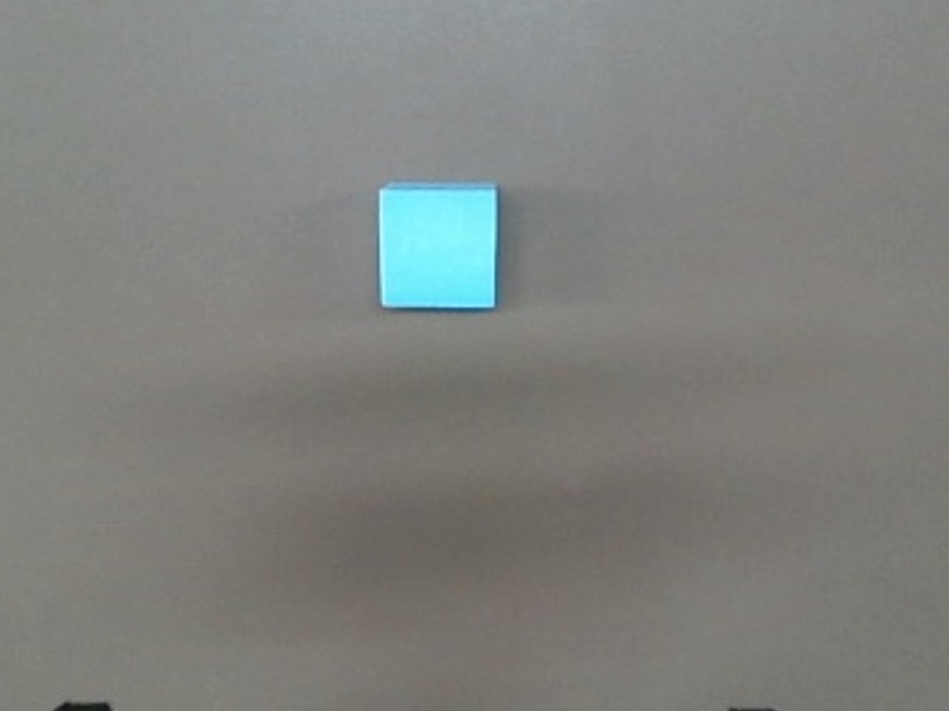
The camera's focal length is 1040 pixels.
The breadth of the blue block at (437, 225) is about 5.9 centimeters.
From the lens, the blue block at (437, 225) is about 53.5 centimeters away.
